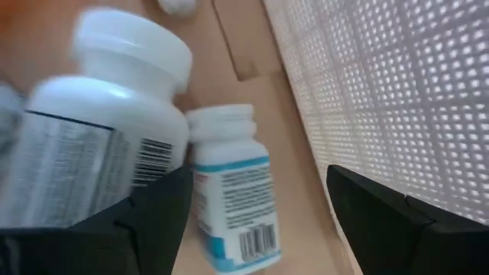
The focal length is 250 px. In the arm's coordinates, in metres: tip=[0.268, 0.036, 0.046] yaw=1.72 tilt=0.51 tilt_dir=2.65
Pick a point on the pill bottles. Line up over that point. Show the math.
Pill bottles: at (228, 179)
Spot straight below the gripper: (257, 177)
Offset right in the image ≈ -0.014 m
Offset up in the image ≈ 0.000 m
Image right, in the arm's axes = (cos(yaw), sin(yaw)) = (cos(1.72), sin(1.72)) = (-0.149, 0.989)
Image up, in the arm's axes = (-sin(yaw), cos(yaw)) = (-0.989, -0.149)
Move = offset right × image right + offset up × image up = -0.014 × (-0.149, 0.989) + 0.000 × (-0.989, -0.149) = (0.002, -0.014) m
New position = tip + move = (0.268, 0.036) + (0.002, -0.014) = (0.270, 0.022) m
Distance to move = √(0.002² + (-0.014)²) = 0.014 m
Already lined up (within 0.02 m)? 0.014 < 0.02, so yes
